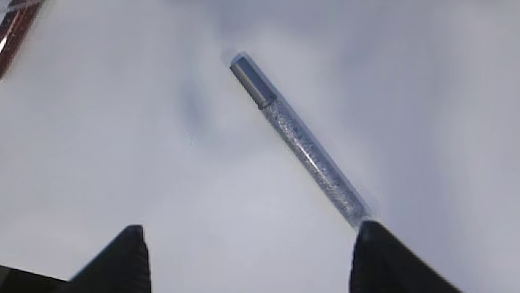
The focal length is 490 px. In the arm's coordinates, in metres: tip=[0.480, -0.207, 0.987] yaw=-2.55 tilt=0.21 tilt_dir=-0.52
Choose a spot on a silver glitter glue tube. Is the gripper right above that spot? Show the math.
Silver glitter glue tube: at (280, 114)
Where the gripper would land: (269, 103)
Offset right in the image: about 0.006 m
Offset up in the image: about -0.007 m
Image right, in the arm's axes = (cos(yaw), sin(yaw)) = (cos(-2.55), sin(-2.55)) = (-0.830, -0.558)
Image up, in the arm's axes = (-sin(yaw), cos(yaw)) = (0.558, -0.830)
Move = offset right * image right + offset up * image up = 0.006 * (-0.830, -0.558) + (-0.007) * (0.558, -0.830) = (-0.009, 0.002) m
New position = tip + move = (0.480, -0.207) + (-0.009, 0.002) = (0.471, -0.205) m
Distance to move = sqrt((-0.009)^2 + 0.002^2) = 0.009 m
Lined up (within 0.02 m)? 0.009 < 0.02, so yes
